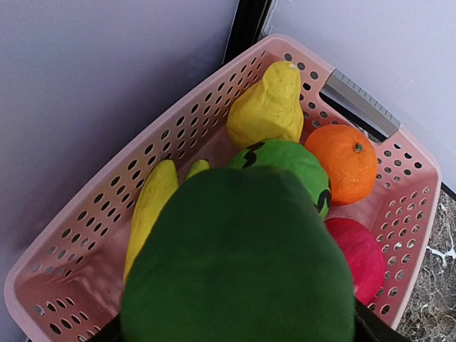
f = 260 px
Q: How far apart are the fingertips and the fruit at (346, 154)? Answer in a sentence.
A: The distance separating the fruit at (346, 154) from the fingertips is 15.1 cm.
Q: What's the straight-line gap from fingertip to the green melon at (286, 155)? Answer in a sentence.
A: The separation between the fingertips and the green melon at (286, 155) measures 10.4 cm.
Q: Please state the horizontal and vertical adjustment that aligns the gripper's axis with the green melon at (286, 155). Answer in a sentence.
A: It's 2.9 cm right and 2.3 cm up in the gripper's frame.
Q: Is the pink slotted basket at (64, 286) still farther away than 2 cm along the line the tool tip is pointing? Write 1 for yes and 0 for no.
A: 1
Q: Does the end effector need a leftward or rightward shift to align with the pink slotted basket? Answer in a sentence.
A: With respect to the fingers, the pink slotted basket is located on the left.
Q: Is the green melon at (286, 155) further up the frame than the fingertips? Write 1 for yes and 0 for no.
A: 1.
